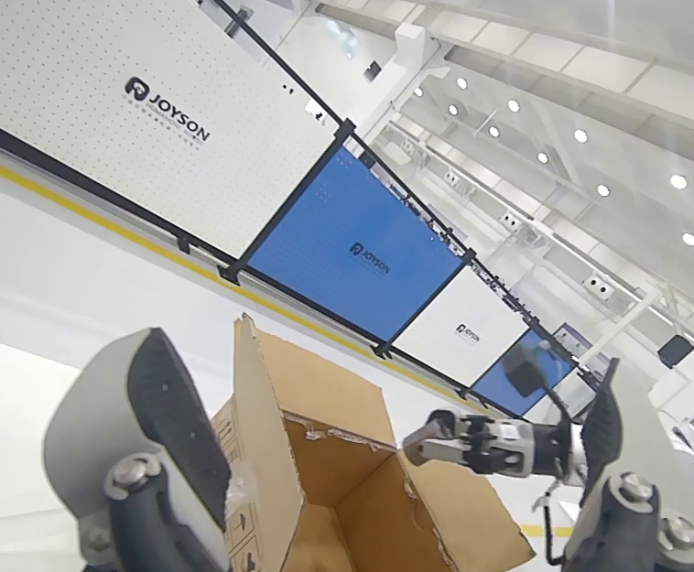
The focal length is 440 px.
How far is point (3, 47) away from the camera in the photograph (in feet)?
6.505

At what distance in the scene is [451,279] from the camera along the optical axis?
144.70 inches

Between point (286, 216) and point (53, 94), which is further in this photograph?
point (286, 216)

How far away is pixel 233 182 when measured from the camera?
8.466 ft

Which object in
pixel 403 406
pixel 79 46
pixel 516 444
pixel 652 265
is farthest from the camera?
pixel 652 265

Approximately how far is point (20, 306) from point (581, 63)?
1085.4 cm

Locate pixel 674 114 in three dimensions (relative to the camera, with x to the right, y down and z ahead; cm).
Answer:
(608.5, -325.5, 783.4)

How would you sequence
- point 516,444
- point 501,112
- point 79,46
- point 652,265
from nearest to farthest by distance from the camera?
1. point 516,444
2. point 79,46
3. point 652,265
4. point 501,112

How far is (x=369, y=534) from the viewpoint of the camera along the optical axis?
0.638 m

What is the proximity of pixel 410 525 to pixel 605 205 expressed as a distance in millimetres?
11035

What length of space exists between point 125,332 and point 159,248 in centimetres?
87.1

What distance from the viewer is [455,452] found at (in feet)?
1.467

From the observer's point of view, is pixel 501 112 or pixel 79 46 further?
pixel 501 112

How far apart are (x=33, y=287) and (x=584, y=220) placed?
34.836 ft

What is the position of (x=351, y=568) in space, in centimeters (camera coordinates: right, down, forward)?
(0.3, 43.3, 62.1)

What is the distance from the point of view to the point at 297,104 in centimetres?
248.2

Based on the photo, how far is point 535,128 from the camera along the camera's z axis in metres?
10.270

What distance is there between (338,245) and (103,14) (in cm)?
168.5

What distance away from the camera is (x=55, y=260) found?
1.847 metres

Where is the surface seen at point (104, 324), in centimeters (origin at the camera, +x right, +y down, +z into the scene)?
(-93.5, 15.0, 175.1)

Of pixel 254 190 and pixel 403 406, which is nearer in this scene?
pixel 254 190

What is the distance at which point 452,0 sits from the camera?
10434 mm

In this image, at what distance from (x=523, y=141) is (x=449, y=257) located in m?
8.501
